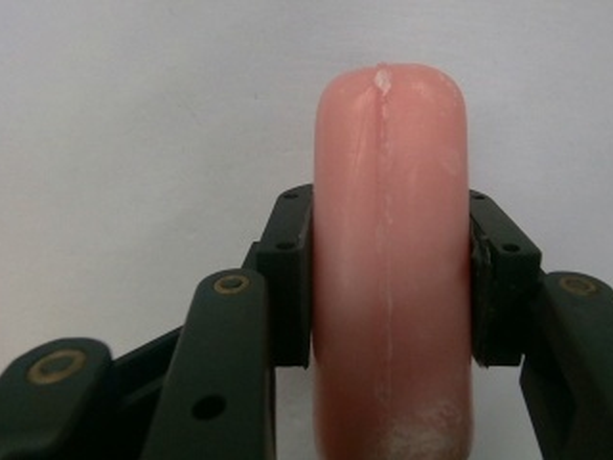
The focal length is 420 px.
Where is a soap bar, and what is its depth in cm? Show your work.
Pixel: (389, 206)
Endpoints: (315, 261), (468, 261)
Size in the image = 468 − 315 = 153 px
True size ≈ 3.0 cm
Distance = focal length × true size ÷ size in the image = 420 × 3.0 ÷ 153 = 8.2 cm
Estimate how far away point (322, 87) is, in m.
0.130
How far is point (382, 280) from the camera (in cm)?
7.7
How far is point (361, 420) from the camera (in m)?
0.077
